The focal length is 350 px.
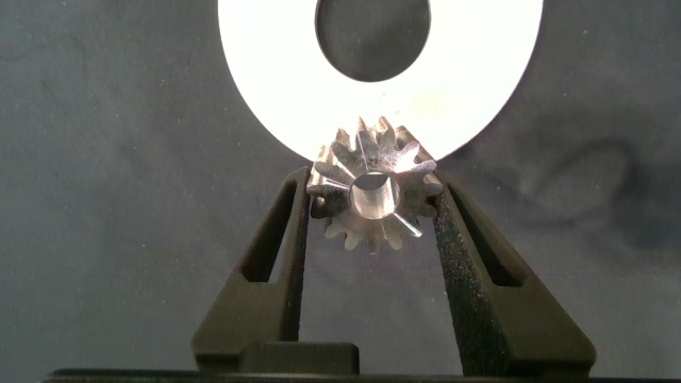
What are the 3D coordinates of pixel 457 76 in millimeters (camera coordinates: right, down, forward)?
(53, -52, 155)

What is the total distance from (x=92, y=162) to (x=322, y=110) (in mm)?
135

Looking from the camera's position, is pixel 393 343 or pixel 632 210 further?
pixel 393 343

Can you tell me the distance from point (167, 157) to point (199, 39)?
64mm

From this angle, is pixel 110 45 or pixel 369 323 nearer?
pixel 110 45

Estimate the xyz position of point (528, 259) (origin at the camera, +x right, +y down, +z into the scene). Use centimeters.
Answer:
(10.4, 3.8, 19.0)

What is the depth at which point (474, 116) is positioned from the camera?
16.0cm

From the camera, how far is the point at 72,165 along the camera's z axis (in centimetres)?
19.3

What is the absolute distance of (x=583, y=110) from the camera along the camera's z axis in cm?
16.0

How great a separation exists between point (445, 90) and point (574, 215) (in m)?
0.10

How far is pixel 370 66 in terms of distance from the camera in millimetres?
159

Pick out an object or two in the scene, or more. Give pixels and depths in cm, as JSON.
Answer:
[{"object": "white disc", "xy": [266, 96], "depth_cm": 16.4}]

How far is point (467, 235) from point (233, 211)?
0.14 m

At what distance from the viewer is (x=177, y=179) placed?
190 mm

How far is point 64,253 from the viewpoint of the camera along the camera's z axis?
0.22 metres

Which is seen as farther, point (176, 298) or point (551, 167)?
point (176, 298)

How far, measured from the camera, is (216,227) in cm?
19.9

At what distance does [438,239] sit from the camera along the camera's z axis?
0.11m
